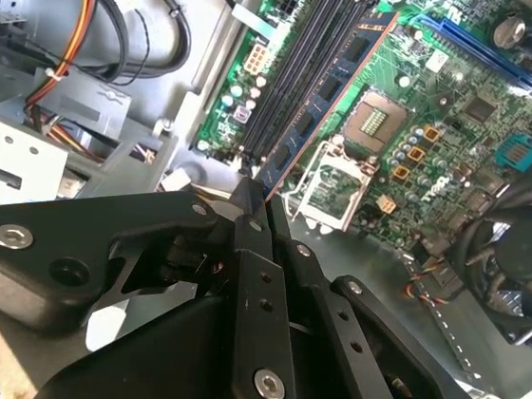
gripper aperture needed for the processor chip at (378, 117)? Answer in a sentence. -> I'd estimate 4.0 centimeters.
how far away is the processor chip at (378, 117) from the camera in this shot
Answer in a sentence. -> The depth is 29.4 centimeters.
